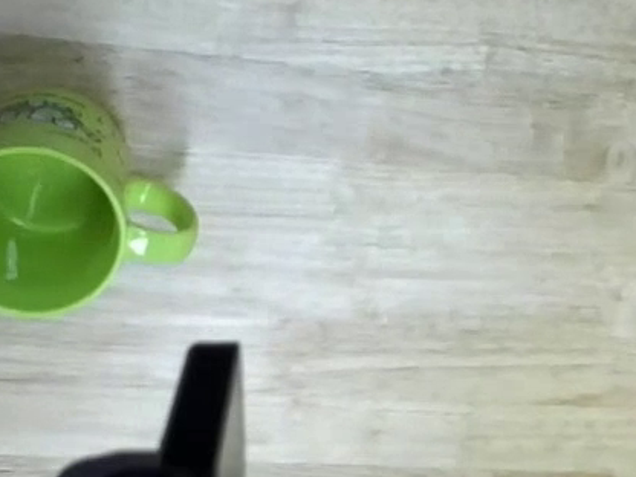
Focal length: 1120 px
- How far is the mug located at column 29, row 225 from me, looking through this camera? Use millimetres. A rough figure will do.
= 594
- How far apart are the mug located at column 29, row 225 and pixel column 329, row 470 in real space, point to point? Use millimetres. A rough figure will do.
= 247
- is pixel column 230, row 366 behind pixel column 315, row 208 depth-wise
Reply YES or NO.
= NO
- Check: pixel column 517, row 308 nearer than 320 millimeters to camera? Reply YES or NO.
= NO
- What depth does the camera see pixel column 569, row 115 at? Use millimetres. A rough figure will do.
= 625
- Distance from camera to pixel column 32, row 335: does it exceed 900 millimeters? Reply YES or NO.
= NO
